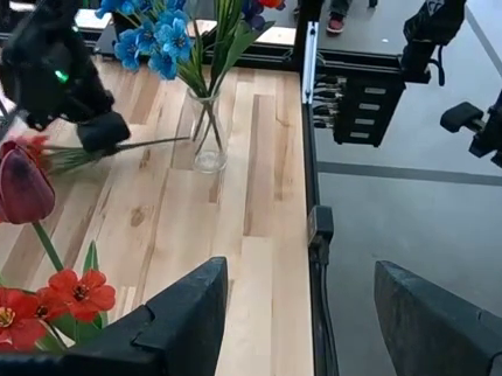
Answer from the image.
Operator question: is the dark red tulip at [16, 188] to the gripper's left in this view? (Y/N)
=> Y.
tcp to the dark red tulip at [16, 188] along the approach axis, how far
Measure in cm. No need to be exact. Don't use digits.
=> Ten centimetres.
